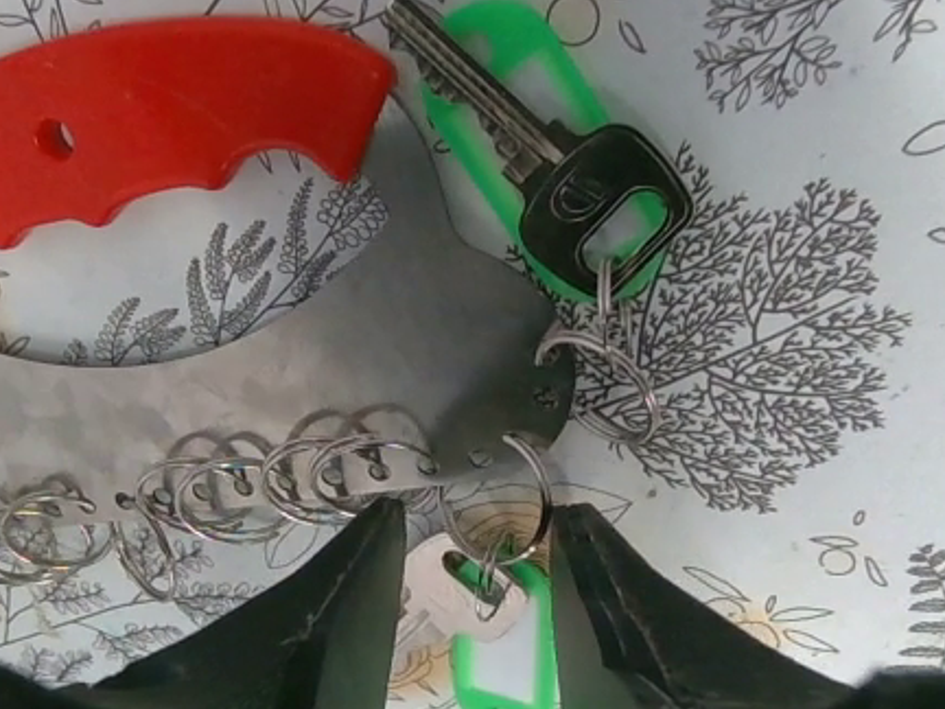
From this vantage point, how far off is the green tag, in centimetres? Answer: 12.0
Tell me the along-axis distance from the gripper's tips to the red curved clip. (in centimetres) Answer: 4.2
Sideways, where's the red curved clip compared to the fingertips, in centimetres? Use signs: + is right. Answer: -5.6
